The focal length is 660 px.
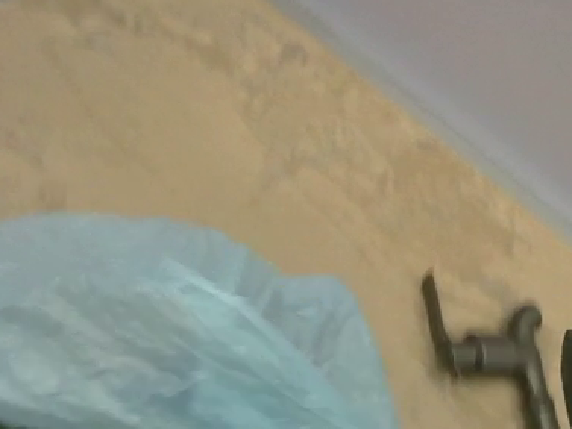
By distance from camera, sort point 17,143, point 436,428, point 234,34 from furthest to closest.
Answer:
point 234,34 > point 17,143 > point 436,428

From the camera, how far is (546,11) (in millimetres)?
414

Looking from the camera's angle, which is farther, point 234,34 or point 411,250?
point 234,34

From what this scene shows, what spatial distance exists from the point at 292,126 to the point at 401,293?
0.476ft

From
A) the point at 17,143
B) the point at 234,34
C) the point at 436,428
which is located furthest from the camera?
the point at 234,34

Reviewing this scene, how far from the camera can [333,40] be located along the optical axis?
534 millimetres

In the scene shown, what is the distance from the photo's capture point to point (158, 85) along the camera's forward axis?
475 millimetres

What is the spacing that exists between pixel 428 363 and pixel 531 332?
2.75 inches

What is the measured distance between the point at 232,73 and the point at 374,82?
4.27 inches

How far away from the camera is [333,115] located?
48.9 centimetres

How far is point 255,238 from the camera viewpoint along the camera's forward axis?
1.383 ft

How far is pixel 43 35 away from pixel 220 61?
11.6cm

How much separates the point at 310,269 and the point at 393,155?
11.9cm

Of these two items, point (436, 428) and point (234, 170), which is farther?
point (234, 170)

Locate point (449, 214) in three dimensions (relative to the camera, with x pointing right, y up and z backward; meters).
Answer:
(0.117, 0.000, -0.460)

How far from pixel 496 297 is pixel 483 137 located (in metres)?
0.139

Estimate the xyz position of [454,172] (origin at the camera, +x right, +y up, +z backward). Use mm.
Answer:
(126, 32, -481)

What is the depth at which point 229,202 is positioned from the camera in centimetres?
43.4

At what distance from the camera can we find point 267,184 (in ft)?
1.463

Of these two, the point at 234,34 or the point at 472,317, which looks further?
the point at 234,34

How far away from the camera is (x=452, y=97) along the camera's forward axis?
0.506 metres

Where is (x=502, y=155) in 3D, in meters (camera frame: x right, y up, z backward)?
(0.169, 0.047, -0.496)

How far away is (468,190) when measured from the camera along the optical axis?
0.475 meters
